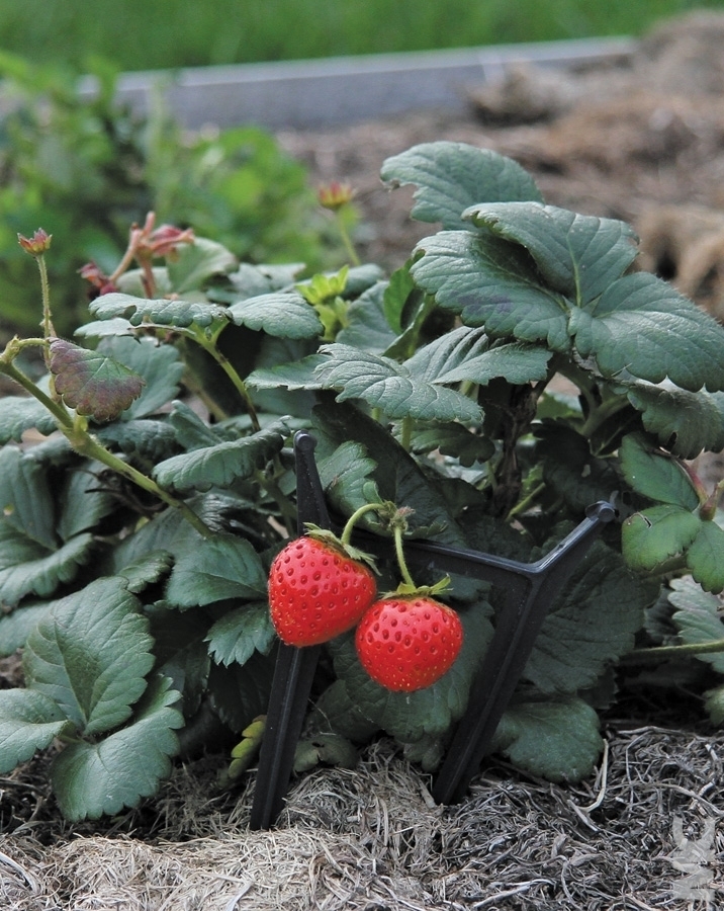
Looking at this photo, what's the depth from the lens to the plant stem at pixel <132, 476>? 53.1 centimetres
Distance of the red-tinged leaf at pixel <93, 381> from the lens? 49.0 centimetres
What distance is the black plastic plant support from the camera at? 50.9 centimetres
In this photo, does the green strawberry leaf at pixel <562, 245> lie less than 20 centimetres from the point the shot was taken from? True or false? False
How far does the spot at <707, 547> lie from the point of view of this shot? 50.7 centimetres
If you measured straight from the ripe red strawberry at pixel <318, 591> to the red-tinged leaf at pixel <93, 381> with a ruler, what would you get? 9.6 centimetres
